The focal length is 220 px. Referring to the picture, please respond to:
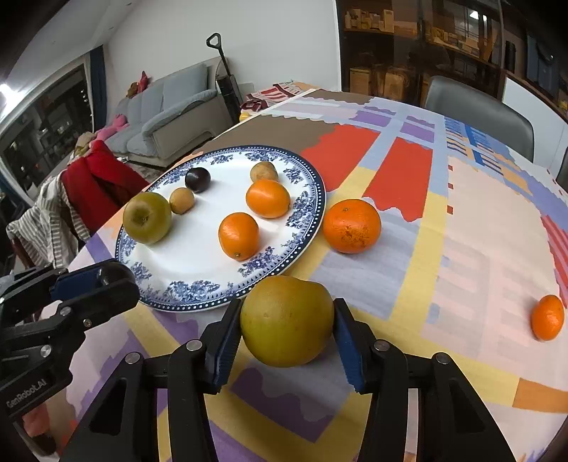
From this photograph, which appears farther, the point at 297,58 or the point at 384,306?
the point at 297,58

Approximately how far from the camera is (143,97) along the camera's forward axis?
1929 millimetres

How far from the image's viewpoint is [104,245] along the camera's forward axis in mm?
198

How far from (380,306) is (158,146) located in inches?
70.25

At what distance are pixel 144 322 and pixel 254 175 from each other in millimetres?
162

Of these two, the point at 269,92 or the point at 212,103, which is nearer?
the point at 269,92

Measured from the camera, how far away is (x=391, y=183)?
203 millimetres

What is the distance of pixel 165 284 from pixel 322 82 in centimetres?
163.1

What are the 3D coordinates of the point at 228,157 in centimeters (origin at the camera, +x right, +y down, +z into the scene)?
(-7.4, -10.9, 25.2)

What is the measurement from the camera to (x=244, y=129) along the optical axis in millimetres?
332

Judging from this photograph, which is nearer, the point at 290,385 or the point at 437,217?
the point at 290,385

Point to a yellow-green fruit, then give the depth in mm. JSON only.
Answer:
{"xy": [287, 320], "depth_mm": 90}

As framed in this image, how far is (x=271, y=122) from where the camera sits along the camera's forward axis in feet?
1.12

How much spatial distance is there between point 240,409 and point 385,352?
0.09 metres

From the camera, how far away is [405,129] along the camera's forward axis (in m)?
0.29

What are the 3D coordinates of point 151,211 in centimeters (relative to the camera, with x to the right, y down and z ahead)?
(-11.7, -2.9, 16.0)

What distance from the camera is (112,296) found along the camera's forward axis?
87mm

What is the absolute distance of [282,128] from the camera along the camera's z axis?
0.32m

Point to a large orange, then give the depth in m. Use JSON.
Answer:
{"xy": [351, 226], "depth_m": 0.135}

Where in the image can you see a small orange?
[547, 317]
